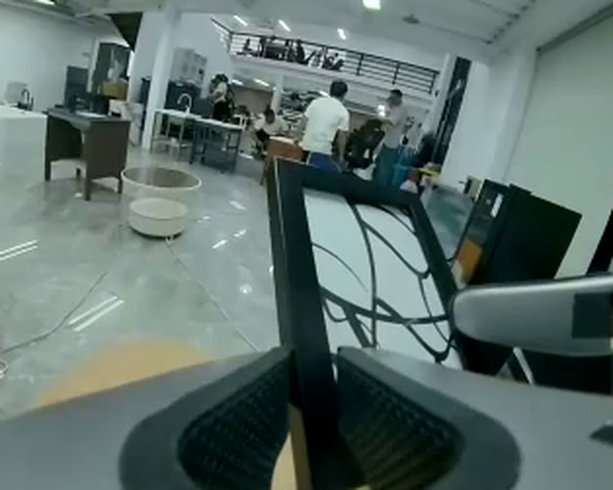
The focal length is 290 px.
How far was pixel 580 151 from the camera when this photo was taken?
1.622 meters

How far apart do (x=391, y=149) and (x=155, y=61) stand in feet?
15.740

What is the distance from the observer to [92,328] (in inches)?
47.22

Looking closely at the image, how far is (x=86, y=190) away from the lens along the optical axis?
2305 millimetres

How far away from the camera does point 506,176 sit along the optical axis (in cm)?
275.2

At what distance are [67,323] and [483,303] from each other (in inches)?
63.94

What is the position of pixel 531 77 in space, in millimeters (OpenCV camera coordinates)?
(2414, -1709, 2346)

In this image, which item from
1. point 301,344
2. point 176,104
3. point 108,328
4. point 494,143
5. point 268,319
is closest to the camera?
point 301,344

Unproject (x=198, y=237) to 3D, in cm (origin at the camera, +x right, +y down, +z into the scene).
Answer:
(-88.2, -5.2, 232.7)

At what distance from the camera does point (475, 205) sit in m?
1.487

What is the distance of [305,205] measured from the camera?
0.135 metres

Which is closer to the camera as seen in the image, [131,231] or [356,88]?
[131,231]

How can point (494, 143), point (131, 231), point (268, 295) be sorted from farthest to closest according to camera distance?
point (494, 143) > point (131, 231) > point (268, 295)

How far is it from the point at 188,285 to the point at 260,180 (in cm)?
315.1

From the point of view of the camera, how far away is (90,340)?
1137 mm

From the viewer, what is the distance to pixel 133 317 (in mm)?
1361

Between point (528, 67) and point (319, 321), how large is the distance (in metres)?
3.725

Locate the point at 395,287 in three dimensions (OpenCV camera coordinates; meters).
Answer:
(0.042, 0.021, 0.137)

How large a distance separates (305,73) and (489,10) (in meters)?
3.277

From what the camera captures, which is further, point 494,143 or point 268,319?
point 494,143

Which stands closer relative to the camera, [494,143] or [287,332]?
[287,332]

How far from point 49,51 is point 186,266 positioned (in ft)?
19.697

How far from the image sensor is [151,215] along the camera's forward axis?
1.998 m
